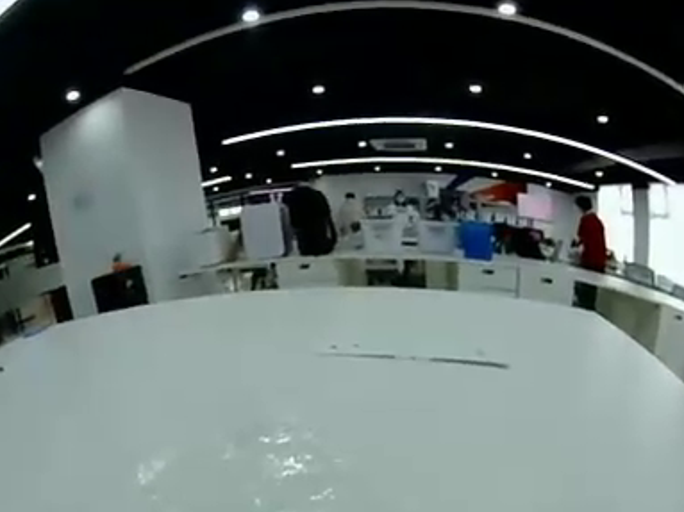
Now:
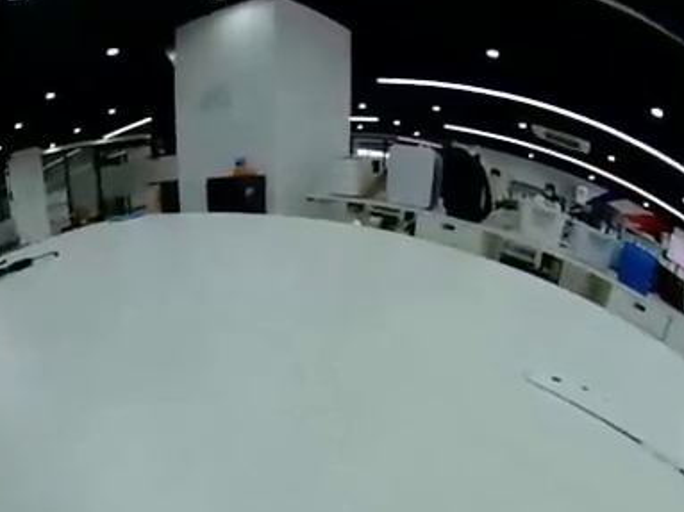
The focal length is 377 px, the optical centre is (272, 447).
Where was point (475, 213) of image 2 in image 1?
[324, 245]
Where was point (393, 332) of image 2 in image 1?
[242, 357]
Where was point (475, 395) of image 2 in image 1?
[285, 370]
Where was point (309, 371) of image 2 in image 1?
[198, 387]
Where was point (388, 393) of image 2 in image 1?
[238, 383]
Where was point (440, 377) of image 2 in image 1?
[266, 369]
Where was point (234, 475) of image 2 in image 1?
[174, 427]
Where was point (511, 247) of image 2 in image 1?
[376, 261]
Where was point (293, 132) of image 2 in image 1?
[157, 220]
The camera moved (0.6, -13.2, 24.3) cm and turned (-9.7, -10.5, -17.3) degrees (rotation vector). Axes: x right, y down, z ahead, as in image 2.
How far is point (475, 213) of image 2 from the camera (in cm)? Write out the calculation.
Same point in image 1: (324, 245)
Lens distortion: too large to triangulate
Depth: about 146.8 cm
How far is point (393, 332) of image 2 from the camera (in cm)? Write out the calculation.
Same point in image 1: (242, 357)
Lens distortion: too large to triangulate
Depth: about 32.4 cm
